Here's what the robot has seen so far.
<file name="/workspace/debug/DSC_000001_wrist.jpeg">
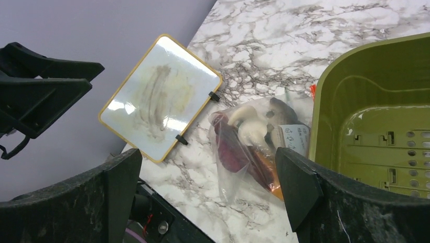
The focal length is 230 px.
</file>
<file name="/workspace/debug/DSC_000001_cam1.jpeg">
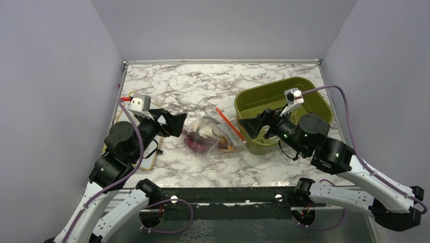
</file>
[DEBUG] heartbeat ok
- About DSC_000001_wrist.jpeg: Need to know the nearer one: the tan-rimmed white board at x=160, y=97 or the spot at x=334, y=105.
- Out of the tan-rimmed white board at x=160, y=97 and the spot at x=334, y=105, closest to the camera is the spot at x=334, y=105.
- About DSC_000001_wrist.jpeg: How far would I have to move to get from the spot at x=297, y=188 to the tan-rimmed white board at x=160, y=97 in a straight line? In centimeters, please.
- The spot at x=297, y=188 and the tan-rimmed white board at x=160, y=97 sit about 54.9 centimeters from each other.
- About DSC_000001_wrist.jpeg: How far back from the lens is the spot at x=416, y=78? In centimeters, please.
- From where the picture was taken, the spot at x=416, y=78 is about 32.2 centimeters away.
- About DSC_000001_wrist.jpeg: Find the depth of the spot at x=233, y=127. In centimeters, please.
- The spot at x=233, y=127 lies at roughly 47.1 centimeters from the camera.
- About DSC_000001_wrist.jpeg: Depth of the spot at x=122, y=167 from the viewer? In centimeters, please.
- The spot at x=122, y=167 sits 11.8 centimeters from the camera.
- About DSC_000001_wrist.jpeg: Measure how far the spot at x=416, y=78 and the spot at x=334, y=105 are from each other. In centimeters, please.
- Measured in 3D, the distance from the spot at x=416, y=78 to the spot at x=334, y=105 is 11.5 centimeters.
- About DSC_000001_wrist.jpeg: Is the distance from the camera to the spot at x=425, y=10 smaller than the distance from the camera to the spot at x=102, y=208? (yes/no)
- No
